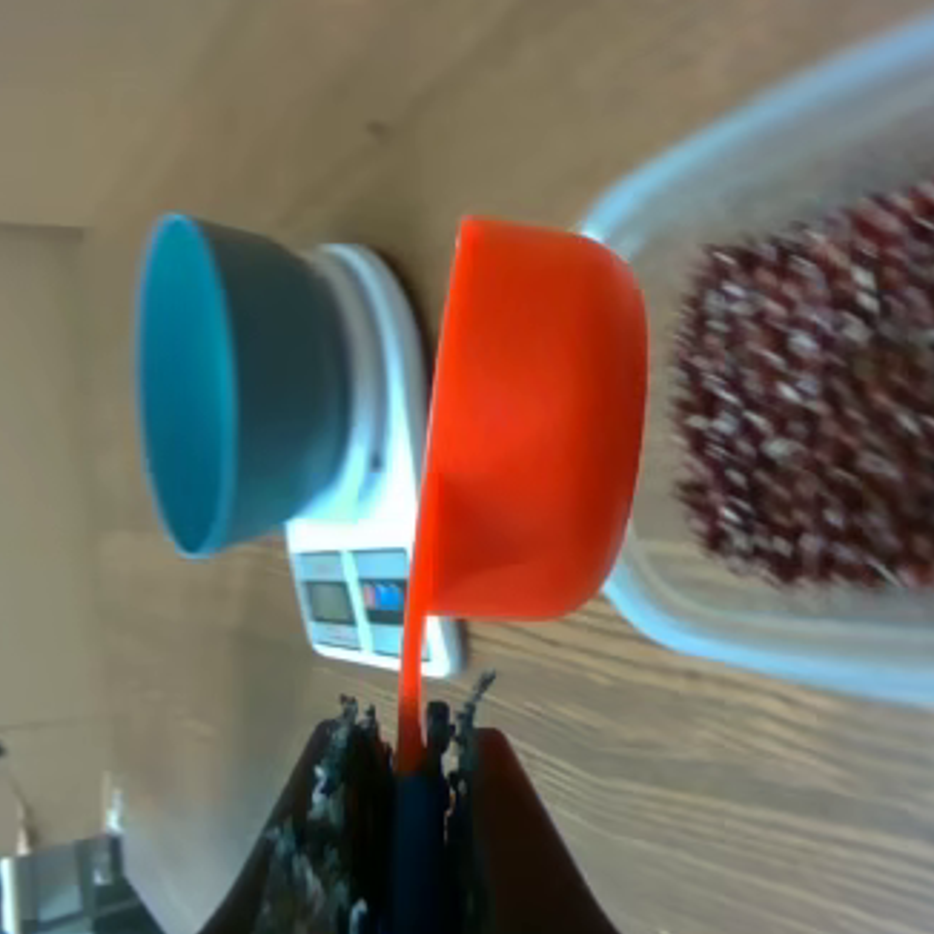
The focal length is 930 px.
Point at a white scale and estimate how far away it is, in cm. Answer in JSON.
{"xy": [350, 528], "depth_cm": 47.9}
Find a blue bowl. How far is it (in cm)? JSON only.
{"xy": [242, 348], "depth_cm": 38.4}
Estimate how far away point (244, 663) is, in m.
0.71
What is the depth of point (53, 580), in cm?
115.2
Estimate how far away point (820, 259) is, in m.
0.22
